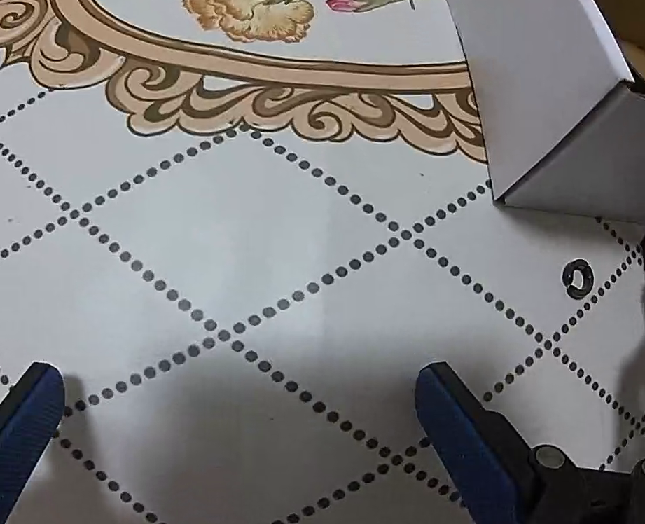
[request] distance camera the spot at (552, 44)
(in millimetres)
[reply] 96
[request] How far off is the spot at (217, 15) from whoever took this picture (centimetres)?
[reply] 14.8
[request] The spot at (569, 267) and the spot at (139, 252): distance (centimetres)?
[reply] 14.7
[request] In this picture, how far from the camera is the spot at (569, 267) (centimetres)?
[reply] 13.9
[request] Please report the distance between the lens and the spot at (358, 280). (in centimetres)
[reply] 12.8
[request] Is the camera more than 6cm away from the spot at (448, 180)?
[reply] Yep.
